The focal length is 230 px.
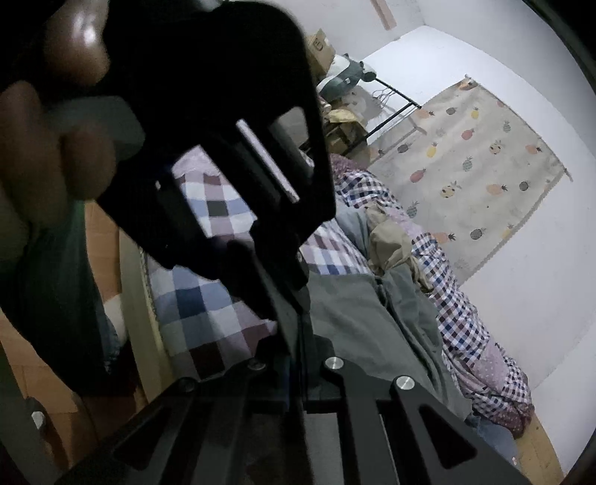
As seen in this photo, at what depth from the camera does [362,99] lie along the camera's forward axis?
1.514 m

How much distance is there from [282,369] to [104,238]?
833 mm

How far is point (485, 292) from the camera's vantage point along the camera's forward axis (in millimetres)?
1063

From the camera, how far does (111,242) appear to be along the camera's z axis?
24.02 inches

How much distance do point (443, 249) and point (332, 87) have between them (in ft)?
4.374

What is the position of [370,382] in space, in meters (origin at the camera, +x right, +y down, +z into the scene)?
(0.028, 0.045, 0.072)

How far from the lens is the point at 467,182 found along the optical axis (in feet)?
3.877

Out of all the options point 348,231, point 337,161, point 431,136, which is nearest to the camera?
point 348,231

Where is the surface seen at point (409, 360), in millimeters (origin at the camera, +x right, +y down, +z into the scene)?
(164, 145, 274)

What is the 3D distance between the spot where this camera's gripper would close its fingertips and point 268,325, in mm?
61

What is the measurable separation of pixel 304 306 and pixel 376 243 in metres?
0.479

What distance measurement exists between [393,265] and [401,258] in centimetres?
2.8

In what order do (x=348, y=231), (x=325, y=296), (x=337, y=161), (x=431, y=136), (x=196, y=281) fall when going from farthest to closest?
1. (x=431, y=136)
2. (x=337, y=161)
3. (x=348, y=231)
4. (x=325, y=296)
5. (x=196, y=281)

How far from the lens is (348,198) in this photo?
104.3cm

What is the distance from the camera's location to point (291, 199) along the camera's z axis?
0.298ft

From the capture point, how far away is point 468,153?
45.88 inches

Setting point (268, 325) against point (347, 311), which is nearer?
point (268, 325)

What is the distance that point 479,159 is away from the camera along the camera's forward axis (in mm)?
1121

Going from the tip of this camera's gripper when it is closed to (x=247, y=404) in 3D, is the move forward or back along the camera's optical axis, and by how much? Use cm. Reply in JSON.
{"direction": "back", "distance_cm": 6.6}

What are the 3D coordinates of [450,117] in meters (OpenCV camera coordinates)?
(1.222, -1.104, 1.224)

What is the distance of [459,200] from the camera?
1215 mm

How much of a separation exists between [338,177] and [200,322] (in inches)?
40.99

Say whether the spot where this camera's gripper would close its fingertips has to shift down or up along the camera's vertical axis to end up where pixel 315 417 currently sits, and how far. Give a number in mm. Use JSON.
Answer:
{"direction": "down", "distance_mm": 75}

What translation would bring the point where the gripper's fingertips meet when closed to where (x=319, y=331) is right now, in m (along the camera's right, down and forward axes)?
(0.021, 0.027, 0.064)

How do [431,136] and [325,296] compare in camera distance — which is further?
[431,136]

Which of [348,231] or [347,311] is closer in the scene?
[347,311]

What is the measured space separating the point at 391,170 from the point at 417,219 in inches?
16.50
